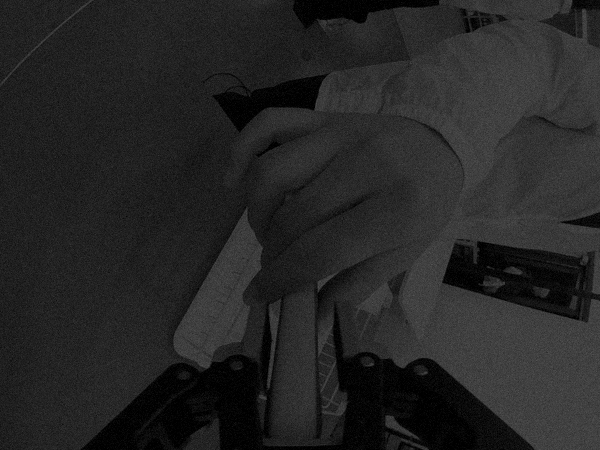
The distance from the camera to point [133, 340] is 40.5 centimeters.
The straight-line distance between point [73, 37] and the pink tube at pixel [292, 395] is 40.3 centimeters.
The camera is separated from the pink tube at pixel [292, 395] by 9.7 centimeters.
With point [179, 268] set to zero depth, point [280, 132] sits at -27.7 centimeters.
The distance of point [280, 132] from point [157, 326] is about 37.0 centimeters.
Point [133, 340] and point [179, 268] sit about 12.1 centimeters from each other.
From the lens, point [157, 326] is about 43.6 centimeters away.
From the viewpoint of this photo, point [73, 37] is 27.4 centimeters away.
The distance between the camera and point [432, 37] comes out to 310.7 centimeters.
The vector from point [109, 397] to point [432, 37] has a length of 398.5 centimeters.
